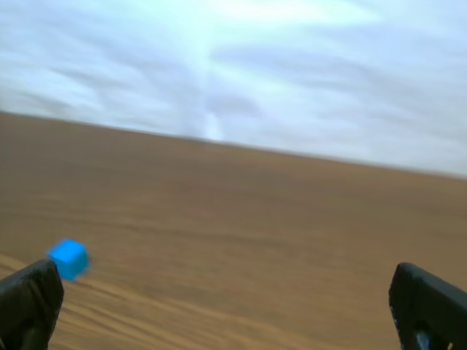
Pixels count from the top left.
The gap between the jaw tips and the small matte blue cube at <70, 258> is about 0.291 meters.
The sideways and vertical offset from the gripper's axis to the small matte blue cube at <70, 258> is 0.158 meters left and 0.161 meters down.
